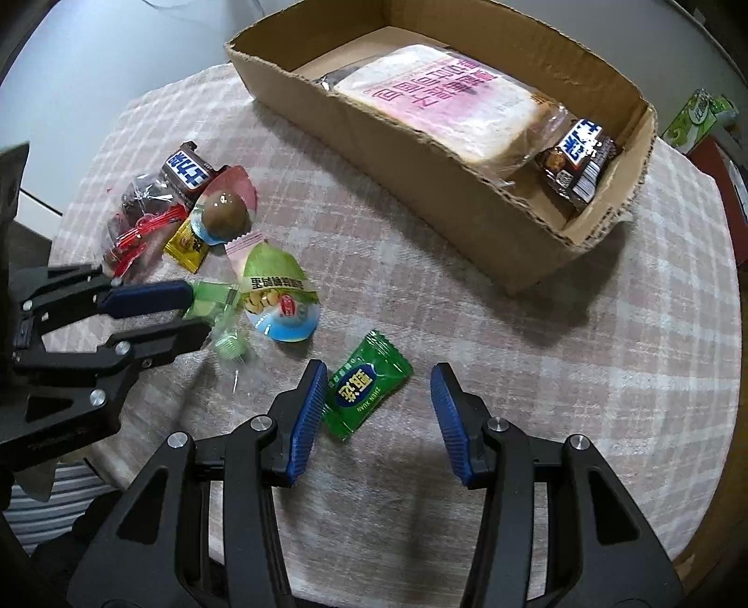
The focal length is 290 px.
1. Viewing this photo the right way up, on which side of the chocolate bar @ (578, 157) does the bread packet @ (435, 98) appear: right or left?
left
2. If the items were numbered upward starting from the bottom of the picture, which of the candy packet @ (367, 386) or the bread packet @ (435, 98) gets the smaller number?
the candy packet
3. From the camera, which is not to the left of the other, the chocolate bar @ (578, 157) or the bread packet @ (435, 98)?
the chocolate bar
